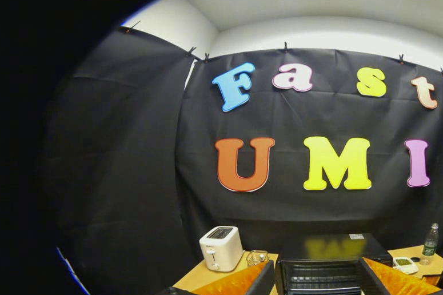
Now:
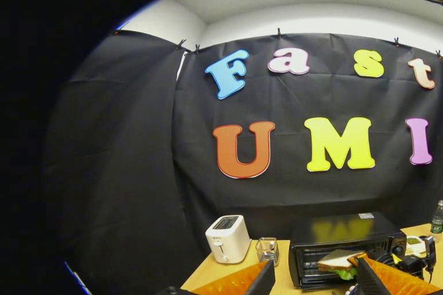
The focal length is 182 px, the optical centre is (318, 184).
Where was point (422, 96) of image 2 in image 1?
[424, 117]
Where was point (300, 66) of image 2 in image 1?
[304, 83]
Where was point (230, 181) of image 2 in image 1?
[228, 193]
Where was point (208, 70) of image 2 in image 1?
[215, 81]
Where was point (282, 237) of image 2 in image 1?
[273, 251]
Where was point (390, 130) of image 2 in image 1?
[388, 151]
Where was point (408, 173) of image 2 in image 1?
[405, 195]
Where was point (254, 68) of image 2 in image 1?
[259, 82]
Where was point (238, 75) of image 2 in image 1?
[243, 89]
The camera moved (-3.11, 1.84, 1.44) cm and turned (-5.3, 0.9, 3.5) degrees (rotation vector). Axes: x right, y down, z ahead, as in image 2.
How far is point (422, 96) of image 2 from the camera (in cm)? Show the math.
In image 1: (424, 117)
Lens distortion: too large to triangulate
Estimated depth ≈ 78.3 cm
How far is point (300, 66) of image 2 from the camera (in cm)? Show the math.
In image 1: (304, 83)
Lens distortion: too large to triangulate
Estimated depth ≈ 72.2 cm
